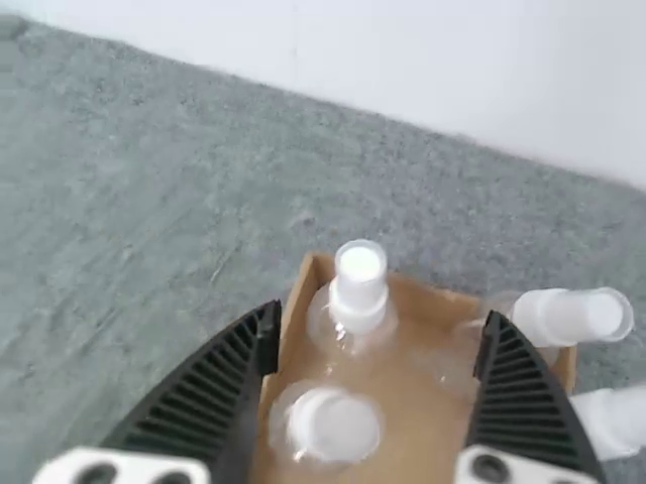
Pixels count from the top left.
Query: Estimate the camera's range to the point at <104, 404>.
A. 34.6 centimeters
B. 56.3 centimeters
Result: A.
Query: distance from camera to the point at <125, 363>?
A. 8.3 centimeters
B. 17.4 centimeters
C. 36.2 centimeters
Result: C.
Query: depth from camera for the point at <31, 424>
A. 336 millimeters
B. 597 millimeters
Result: A.
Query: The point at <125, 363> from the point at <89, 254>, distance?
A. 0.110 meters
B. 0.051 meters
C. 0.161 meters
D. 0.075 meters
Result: A.
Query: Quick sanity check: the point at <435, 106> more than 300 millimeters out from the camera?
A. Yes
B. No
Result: A.
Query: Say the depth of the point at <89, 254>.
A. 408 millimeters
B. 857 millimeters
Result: A.
